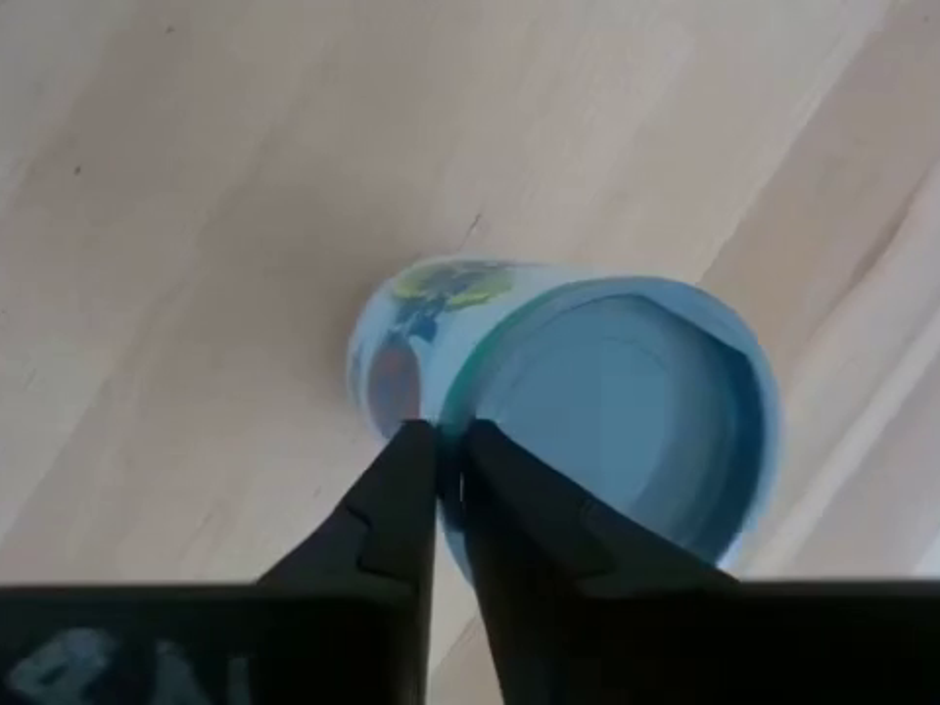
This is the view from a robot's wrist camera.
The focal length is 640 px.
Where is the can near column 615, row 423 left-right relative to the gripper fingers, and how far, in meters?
0.035 m to the right, roughly.

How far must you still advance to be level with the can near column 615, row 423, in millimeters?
That'd be 14 mm.

